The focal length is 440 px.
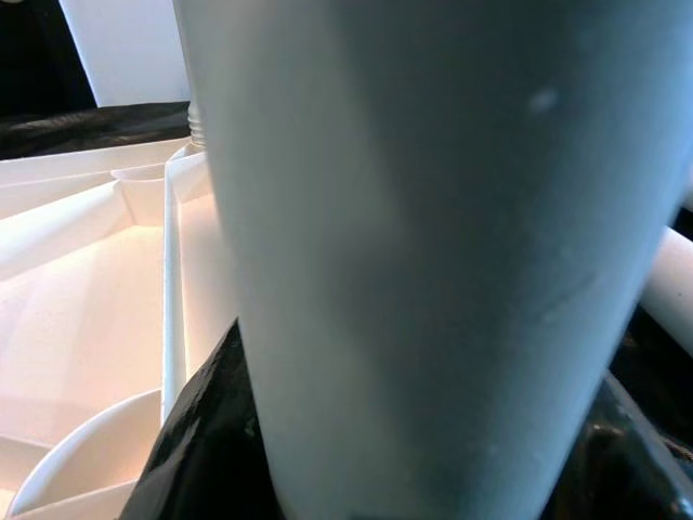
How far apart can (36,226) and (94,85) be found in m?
0.392

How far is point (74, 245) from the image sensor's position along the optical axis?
0.830 feet

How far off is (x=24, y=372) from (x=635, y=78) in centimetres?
21.3

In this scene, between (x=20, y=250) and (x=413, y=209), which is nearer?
(x=413, y=209)

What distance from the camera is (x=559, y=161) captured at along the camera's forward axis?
0.046 m

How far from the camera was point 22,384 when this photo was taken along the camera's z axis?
0.166 m

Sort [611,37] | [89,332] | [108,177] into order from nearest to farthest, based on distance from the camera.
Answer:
[611,37]
[89,332]
[108,177]

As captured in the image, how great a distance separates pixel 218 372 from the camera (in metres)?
0.068

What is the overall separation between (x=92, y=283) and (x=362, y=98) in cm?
22.3

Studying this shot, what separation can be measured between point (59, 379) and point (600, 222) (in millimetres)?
188

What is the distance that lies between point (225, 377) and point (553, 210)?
0.051 m

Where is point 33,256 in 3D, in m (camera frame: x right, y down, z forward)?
(-0.174, 0.002, 0.241)

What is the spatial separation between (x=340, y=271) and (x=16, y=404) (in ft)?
0.545

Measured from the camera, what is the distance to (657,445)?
0.199ft

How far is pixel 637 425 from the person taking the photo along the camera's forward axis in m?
0.062

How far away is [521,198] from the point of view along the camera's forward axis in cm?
4.7

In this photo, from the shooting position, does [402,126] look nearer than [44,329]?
Yes

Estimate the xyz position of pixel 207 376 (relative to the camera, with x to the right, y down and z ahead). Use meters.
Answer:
(-0.022, 0.019, 0.068)

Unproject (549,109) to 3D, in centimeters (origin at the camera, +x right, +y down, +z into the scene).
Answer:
(2.0, -1.4, 4.3)

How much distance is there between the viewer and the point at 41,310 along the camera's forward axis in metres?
0.207

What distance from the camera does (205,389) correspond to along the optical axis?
66mm

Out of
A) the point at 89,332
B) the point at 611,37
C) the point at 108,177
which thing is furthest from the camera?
the point at 108,177

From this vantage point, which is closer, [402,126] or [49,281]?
[402,126]
